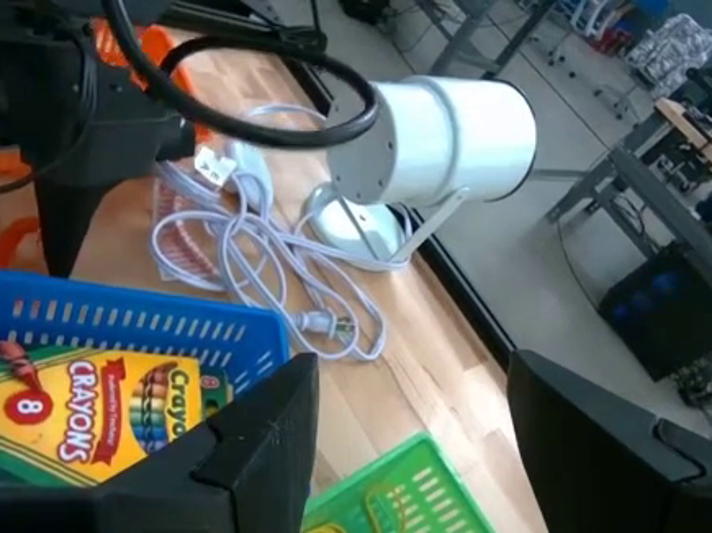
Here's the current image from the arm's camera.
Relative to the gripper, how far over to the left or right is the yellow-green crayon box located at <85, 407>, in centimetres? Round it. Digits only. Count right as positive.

-15

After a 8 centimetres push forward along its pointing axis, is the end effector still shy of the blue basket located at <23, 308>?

Yes.

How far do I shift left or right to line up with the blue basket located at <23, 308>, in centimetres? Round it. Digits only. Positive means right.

-18

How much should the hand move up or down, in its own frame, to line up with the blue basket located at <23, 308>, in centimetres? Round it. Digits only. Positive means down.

4

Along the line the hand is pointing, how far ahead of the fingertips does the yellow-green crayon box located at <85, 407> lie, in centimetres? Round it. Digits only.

12

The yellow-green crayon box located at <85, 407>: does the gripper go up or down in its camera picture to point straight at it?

down

